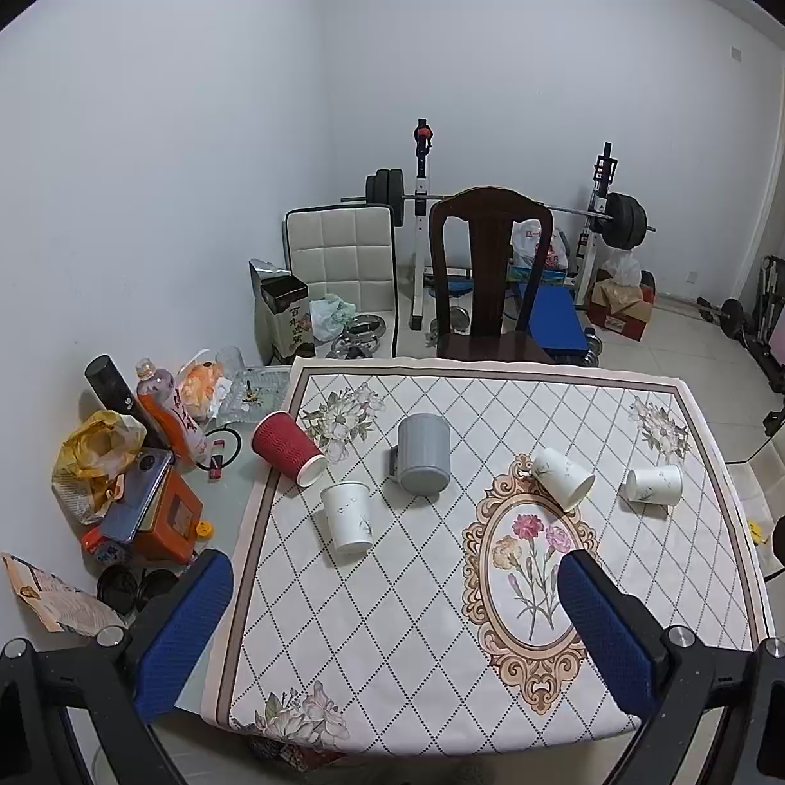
In image pixel coordinates, with x growing rightward, does the white paper cup @ 659,486 have a larger x value than the red ribbed paper cup @ 280,443?
(A) yes
(B) no
=> A
Would the centre of the photo get closer to the white paper cup @ 659,486 if the white paper cup @ 659,486 were nudged slightly leftward?
(A) yes
(B) no
=> A
If the picture were rotated 90 degrees clockwise, would the red ribbed paper cup @ 280,443 appear above or below the small bottle @ 156,390?
(A) above
(B) below
=> B
If the grey cup @ 420,460 were nudged slightly to the right from the camera's view, would the grey cup @ 420,460 and the small bottle @ 156,390 end up further apart or closer together?
(A) closer together
(B) further apart
=> B
